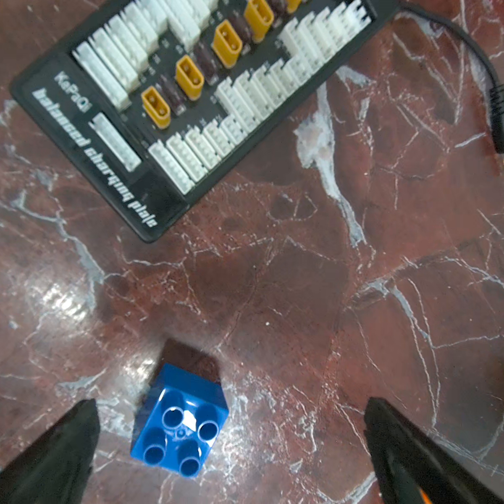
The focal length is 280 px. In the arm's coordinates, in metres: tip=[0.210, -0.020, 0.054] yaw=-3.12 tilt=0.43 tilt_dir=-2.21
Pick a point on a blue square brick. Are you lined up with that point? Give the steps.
Blue square brick: at (182, 415)
Going straight down, the gripper lands at: (205, 350)
Gap right in the image ~ -0.014 m
Gap up in the image ~ -0.014 m
Image right, in the arm's axes = (cos(yaw), sin(yaw)) = (cos(-3.12), sin(-3.12)) = (-1.000, -0.022)
Image up, in the arm's axes = (-sin(yaw), cos(yaw)) = (0.022, -1.000)
Move = gap right * image right + gap up * image up = -0.014 * (-1.000, -0.022) + (-0.014) * (0.022, -1.000) = (0.014, 0.014) m
New position = tip + move = (0.210, -0.020) + (0.014, 0.014) = (0.224, -0.006) m
Length of the move = sqrt(0.014**2 + 0.014**2) = 0.01980 m
Lined up (within 0.02 m)? 0.01980 < 0.02, so yes
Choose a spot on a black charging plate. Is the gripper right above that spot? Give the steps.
Black charging plate: at (154, 198)
Going straight down, the gripper lands at: (205, 350)
Gap right in the image ~ -0.022 m
Gap up in the image ~ 0.066 m
Image right, in the arm's axes = (cos(yaw), sin(yaw)) = (cos(-3.12), sin(-3.12)) = (-1.000, -0.022)
Image up, in the arm's axes = (-sin(yaw), cos(yaw)) = (0.022, -1.000)
Move = gap right * image right + gap up * image up = -0.022 * (-1.000, -0.022) + 0.066 * (0.022, -1.000) = (0.023, -0.066) m
New position = tip + move = (0.210, -0.020) + (0.023, -0.066) = (0.233, -0.086) m
Length of the move = sqrt(0.023**2 + (-0.066)**2) = 0.070 m
Lined up (within 0.02 m)? 0.070 >= 0.02, so no
